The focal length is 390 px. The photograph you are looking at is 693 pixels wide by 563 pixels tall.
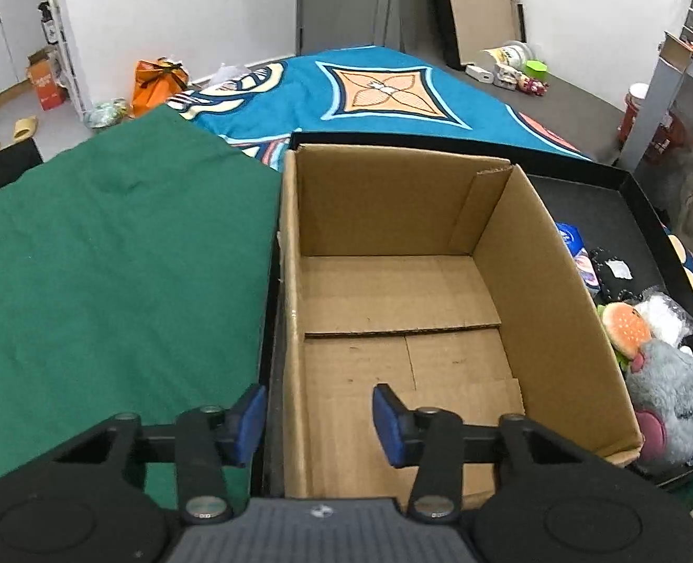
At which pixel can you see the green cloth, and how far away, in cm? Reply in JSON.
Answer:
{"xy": [80, 275], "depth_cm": 27.1}

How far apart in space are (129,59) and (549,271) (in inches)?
54.00

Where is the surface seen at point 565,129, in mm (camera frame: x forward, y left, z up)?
(549, -373, 259)

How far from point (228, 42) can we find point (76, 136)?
0.67 m

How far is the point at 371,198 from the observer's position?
243 millimetres

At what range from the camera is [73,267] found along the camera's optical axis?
27.6 cm

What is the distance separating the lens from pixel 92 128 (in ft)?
3.17

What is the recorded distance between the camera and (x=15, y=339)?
0.747 ft

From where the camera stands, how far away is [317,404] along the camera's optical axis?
8.39 inches

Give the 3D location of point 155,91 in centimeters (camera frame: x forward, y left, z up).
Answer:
(100.7, 58.1, 60.0)

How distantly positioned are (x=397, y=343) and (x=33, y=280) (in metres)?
0.31

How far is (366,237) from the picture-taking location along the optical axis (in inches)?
10.50

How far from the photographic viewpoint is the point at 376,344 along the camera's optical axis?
242mm

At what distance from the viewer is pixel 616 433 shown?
134 mm

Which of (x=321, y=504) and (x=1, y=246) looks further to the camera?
(x=1, y=246)

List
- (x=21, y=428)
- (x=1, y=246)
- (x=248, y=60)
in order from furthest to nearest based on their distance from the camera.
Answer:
(x=248, y=60), (x=1, y=246), (x=21, y=428)

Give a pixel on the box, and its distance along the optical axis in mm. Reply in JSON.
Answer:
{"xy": [399, 295], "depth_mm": 261}

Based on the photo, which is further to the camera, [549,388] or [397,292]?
[397,292]

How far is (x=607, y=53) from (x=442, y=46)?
1.386 ft
